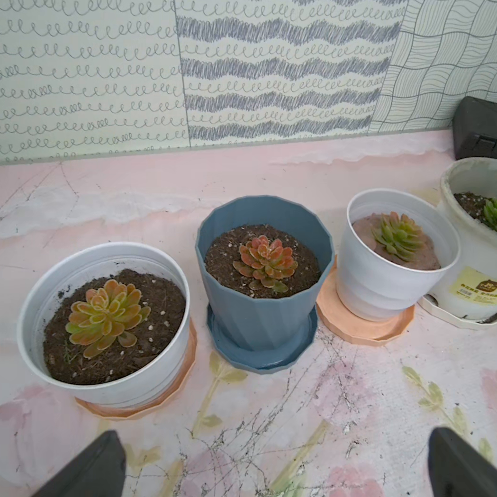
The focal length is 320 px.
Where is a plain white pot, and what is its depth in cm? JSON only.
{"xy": [378, 286], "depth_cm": 34.6}
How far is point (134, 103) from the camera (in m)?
0.57
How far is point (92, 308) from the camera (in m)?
0.26
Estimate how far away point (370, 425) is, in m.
0.34
